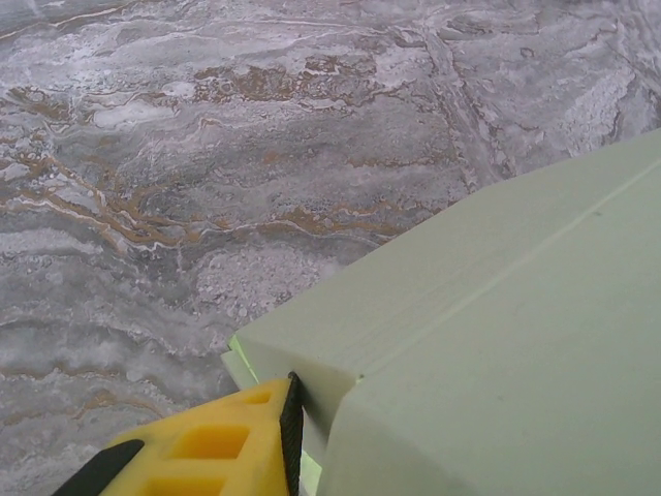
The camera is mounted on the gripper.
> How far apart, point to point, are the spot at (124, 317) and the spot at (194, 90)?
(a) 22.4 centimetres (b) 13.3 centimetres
b
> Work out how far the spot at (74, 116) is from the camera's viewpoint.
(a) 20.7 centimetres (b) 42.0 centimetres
a
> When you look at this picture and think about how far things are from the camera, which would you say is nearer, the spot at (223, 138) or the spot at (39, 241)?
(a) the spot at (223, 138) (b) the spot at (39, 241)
b
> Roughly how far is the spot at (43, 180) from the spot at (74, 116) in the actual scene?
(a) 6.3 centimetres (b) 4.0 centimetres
b
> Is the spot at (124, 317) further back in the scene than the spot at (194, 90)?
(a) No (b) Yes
a
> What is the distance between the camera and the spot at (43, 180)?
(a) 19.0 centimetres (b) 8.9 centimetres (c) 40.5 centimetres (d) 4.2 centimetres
a
